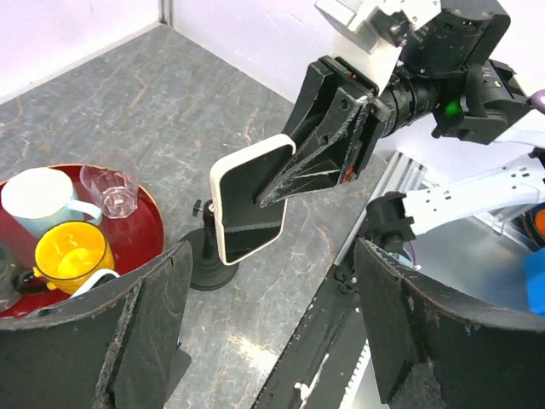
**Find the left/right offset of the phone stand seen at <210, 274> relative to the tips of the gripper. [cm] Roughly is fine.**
left by 11 centimeters

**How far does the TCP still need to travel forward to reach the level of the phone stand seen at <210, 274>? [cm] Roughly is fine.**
18 centimeters

